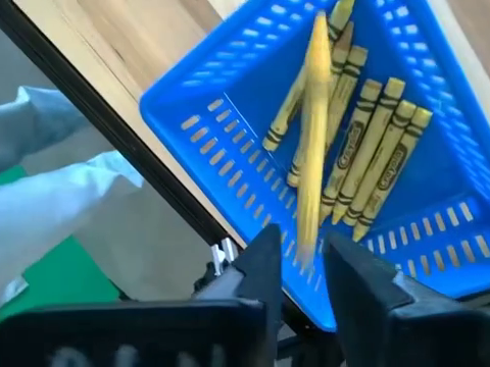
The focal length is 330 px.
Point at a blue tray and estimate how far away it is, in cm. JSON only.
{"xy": [457, 219], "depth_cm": 17.8}
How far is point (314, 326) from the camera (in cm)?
26.5
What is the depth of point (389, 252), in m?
0.193
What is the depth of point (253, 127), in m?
0.196
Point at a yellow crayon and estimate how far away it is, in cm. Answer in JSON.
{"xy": [371, 90], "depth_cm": 16.4}
